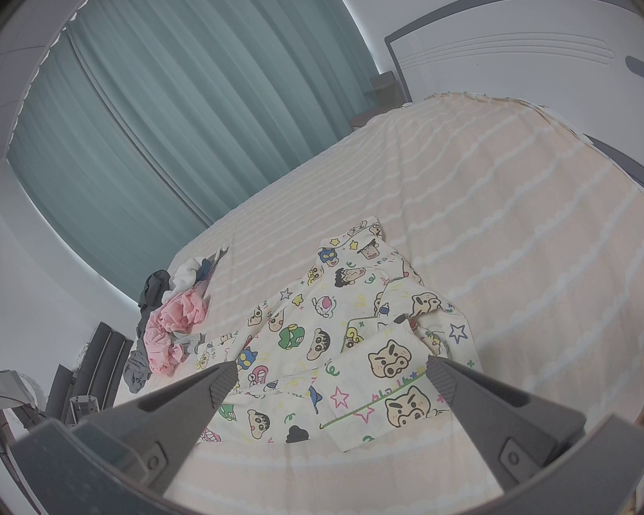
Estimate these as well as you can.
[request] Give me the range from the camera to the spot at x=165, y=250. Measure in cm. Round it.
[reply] 165
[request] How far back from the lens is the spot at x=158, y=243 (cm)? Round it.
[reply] 159
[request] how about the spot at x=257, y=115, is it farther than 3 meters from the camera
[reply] No
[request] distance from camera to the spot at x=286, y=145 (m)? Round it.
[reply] 1.35
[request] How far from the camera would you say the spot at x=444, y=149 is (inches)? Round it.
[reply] 16
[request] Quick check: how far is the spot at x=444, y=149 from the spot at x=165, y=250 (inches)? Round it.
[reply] 86
